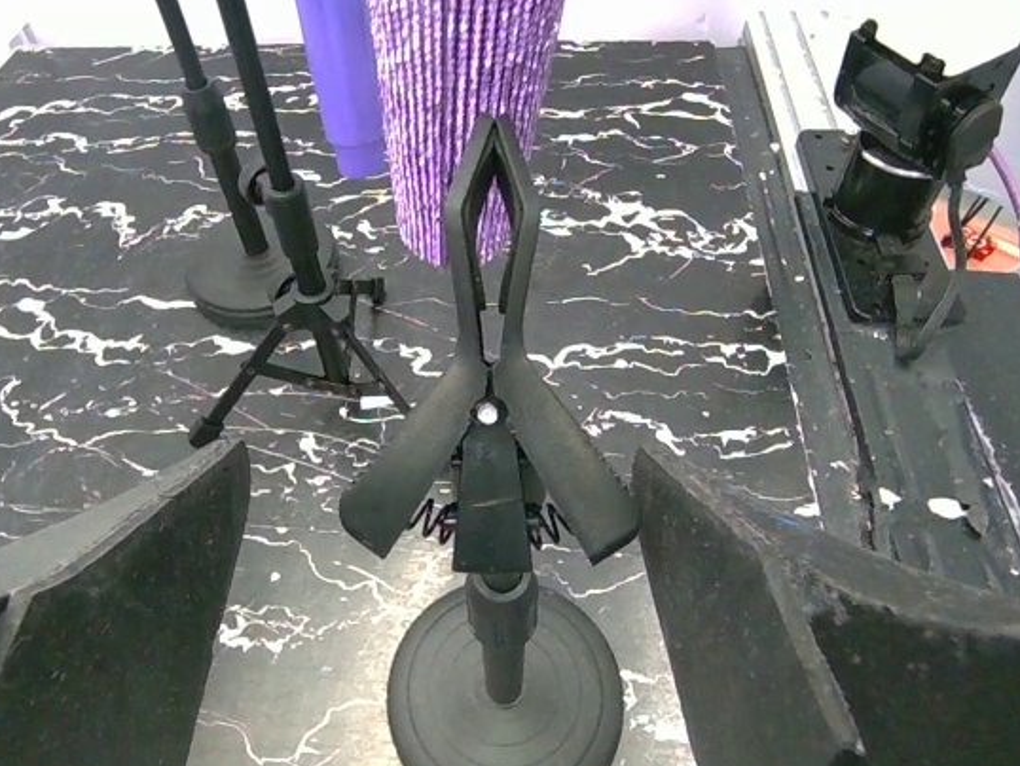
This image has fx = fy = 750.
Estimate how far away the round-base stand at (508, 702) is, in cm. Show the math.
Physical size: about 11.1 cm
Edges: (387, 702), (622, 702)
Size in the image = 622 - 387 = 235 px
Depth = focal length * physical size / size in the image = 750 * 11.1 / 235 = 35.4 cm
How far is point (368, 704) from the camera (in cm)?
35.3
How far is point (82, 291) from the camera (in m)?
0.536
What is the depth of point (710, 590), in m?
0.109
